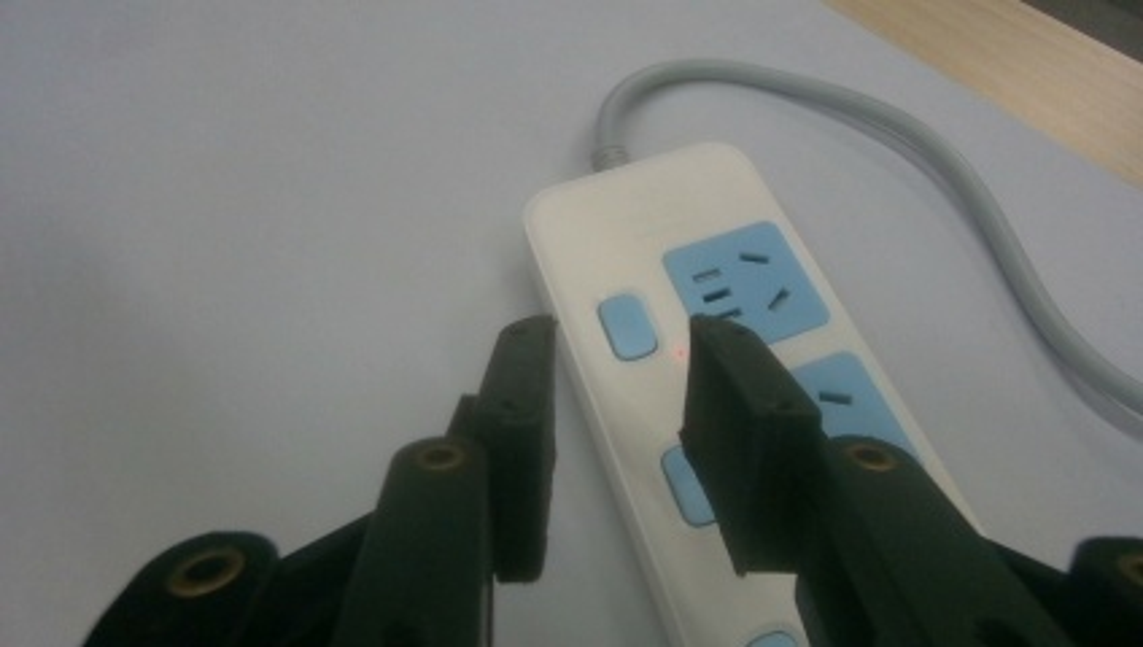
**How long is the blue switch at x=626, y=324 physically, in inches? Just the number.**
0.7

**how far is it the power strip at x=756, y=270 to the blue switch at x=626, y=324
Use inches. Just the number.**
1.5

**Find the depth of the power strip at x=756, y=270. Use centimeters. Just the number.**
15.6

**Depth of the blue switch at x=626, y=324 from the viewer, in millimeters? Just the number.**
151

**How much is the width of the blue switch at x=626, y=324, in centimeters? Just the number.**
1.2

